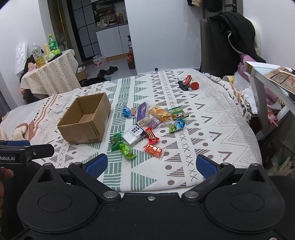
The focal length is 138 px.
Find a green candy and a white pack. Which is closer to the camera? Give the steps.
Green candy: at (127, 150), depth ≈ 40.4 cm
White pack: at (133, 134), depth ≈ 45.4 cm
Comparison: 40.4 < 45.4
Closer: green candy
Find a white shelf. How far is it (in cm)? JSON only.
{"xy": [265, 77], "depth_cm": 26.1}
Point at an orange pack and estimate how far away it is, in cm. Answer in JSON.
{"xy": [153, 150], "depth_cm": 40.6}
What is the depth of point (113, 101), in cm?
69.4
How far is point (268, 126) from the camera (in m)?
0.515
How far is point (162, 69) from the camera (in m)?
1.818
